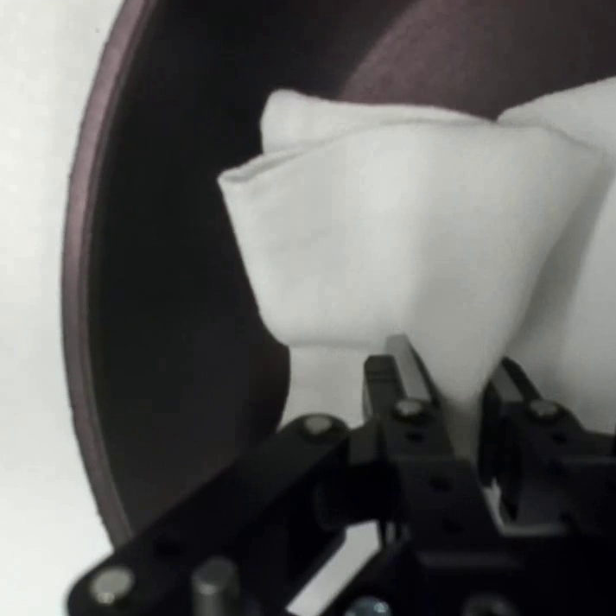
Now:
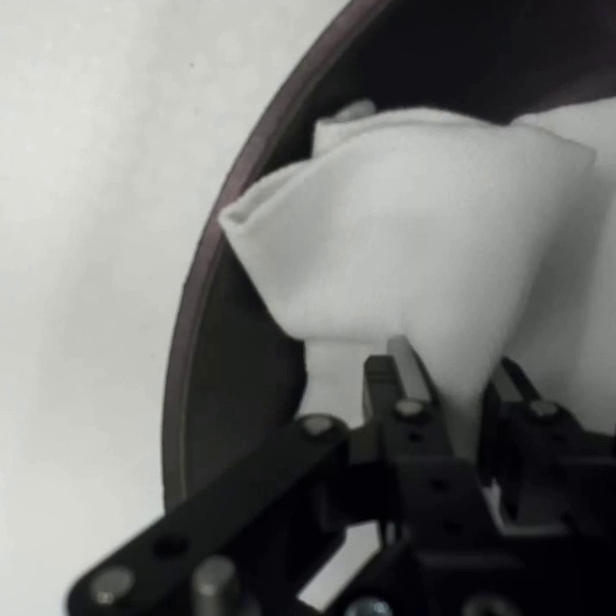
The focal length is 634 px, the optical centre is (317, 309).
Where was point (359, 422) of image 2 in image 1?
moved
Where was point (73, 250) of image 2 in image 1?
[3, 254]
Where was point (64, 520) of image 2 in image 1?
[41, 547]
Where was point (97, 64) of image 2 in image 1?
out of view
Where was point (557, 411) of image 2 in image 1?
on the gripper
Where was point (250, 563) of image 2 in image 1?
on the gripper
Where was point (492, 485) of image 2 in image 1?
on the gripper
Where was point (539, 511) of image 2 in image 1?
on the gripper
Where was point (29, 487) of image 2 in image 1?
out of view
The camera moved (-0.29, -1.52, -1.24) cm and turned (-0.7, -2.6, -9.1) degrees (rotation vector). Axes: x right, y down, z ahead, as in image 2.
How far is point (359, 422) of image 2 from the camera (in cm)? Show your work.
Match in image 1: it moved, so can't triangulate
Estimated depth ≈ 17.6 cm
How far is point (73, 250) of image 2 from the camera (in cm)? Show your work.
Match in image 1: (3, 254)
Lens distortion: small
Without the rotation = (3, 254) rotated by (0.7, 2.6, 9.1) degrees = (50, 202)
Disparity in y = 202 - 250 = -48 px
Pixels from centre = 202 - 309 = -107 px
Depth = (focal length * move down - pixels from centre * move ahead) / disparity = (634 * (-1.52) - (-107) * (-1.24)) / (-48) = (-963.68 - 132.68) / (-48) = -1096.36 / (-48) = 22.8 cm
